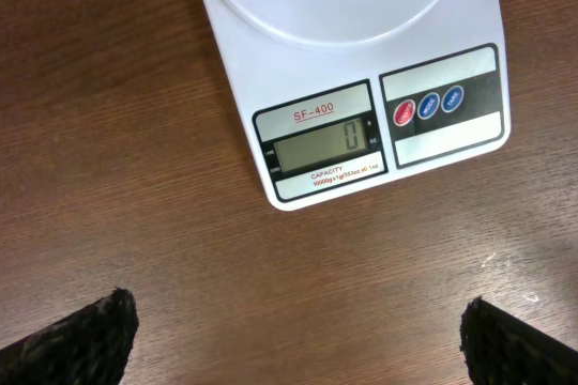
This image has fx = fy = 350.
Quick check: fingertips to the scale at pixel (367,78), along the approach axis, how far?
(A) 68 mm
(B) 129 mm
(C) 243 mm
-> (B) 129 mm
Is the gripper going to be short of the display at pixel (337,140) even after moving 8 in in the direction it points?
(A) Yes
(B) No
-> (B) No
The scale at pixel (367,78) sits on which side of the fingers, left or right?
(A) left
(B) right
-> (B) right
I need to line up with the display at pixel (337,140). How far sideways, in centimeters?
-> 1.9 cm to the right
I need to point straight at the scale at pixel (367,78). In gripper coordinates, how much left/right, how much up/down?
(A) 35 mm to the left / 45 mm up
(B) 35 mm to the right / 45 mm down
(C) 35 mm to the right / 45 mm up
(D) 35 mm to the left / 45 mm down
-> (C) 35 mm to the right / 45 mm up
